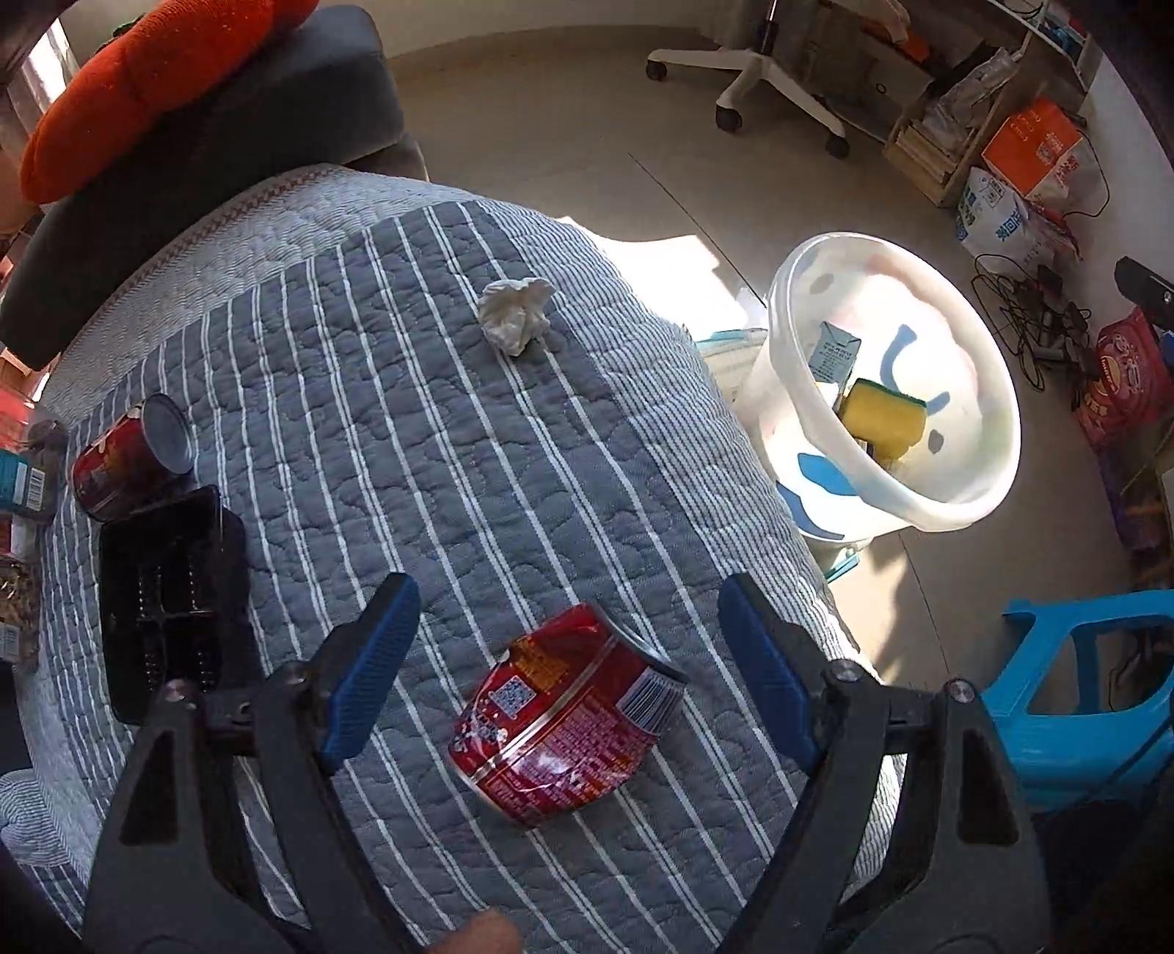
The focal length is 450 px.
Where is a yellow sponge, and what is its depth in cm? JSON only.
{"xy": [881, 423], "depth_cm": 25.5}
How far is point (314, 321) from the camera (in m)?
0.22
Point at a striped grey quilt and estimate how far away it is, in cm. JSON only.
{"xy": [412, 456], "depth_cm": 20.2}
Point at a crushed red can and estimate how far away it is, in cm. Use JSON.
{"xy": [566, 712], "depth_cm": 12.2}
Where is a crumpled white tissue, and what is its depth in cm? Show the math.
Pixel: (516, 314)
Edge pixels: (476, 315), (548, 319)
Apparent span = √((548 − 476)² + (319 − 315)²) = 72 px
Actual span ≈ 3.5 cm
Depth = focal length × actual span / apparent span = 450 × 3.5 / 72 = 21.9 cm
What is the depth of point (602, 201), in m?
0.65
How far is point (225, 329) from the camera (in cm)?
22.0
